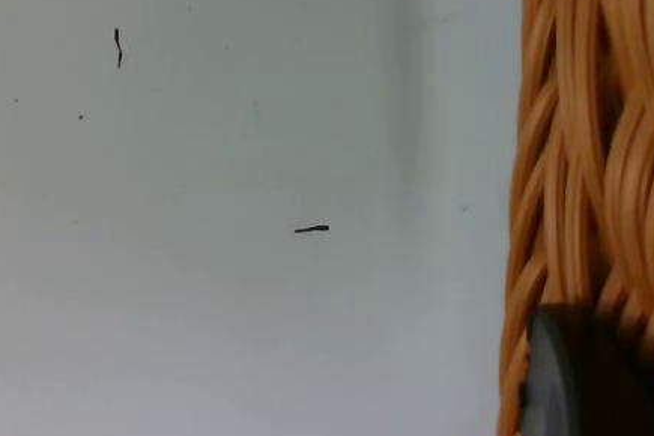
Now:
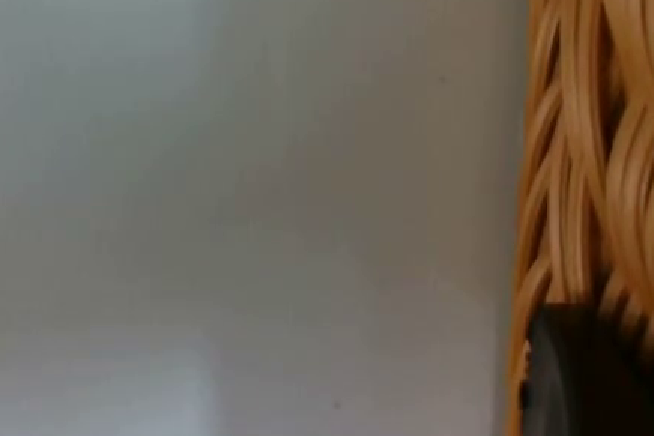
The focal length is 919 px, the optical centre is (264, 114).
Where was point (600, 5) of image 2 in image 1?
moved
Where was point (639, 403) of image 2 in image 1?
on the gripper
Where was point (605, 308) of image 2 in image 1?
on the gripper
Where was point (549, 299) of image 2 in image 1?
on the gripper
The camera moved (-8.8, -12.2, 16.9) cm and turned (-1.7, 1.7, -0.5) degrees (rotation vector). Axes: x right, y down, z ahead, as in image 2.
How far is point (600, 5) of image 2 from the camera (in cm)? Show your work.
In image 1: it moved, so can't triangulate
Estimated depth ≈ 10.5 cm
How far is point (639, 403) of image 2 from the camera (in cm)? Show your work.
In image 1: it moves with the camera, so can't triangulate
Estimated depth ≈ 9.4 cm
